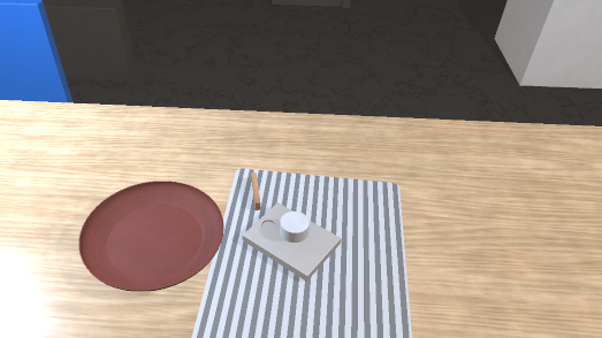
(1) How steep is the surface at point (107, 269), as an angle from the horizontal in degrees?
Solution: 20
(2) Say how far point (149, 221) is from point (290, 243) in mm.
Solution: 248
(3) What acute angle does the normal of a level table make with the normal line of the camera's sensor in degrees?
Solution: 48
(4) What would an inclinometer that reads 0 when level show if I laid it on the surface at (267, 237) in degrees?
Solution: 0
